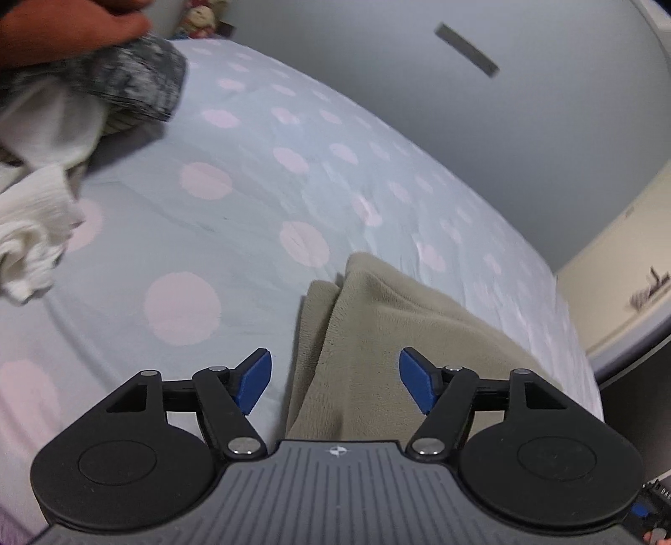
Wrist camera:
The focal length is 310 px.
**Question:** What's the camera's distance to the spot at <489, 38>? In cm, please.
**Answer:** 119.1 centimeters

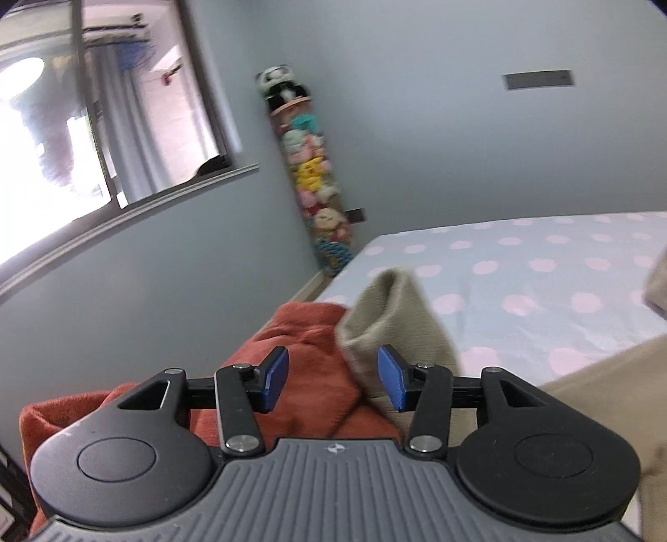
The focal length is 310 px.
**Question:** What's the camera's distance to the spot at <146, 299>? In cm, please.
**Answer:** 114.9 centimeters

